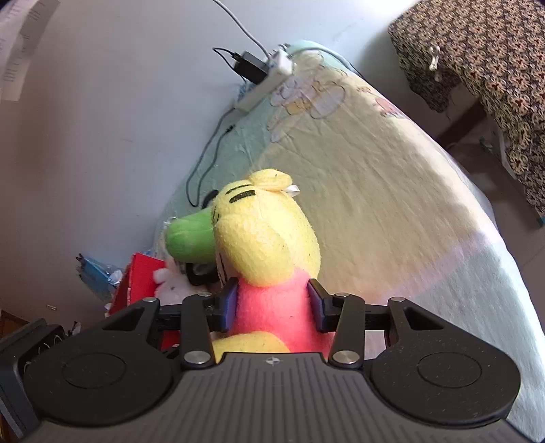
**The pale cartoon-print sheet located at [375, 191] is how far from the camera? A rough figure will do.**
237 millimeters

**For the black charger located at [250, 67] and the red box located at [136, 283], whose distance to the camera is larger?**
the black charger

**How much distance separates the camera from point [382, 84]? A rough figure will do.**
649 millimeters

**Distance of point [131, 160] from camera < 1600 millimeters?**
yes

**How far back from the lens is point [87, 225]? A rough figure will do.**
834 millimeters

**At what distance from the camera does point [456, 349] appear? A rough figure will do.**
50 millimeters

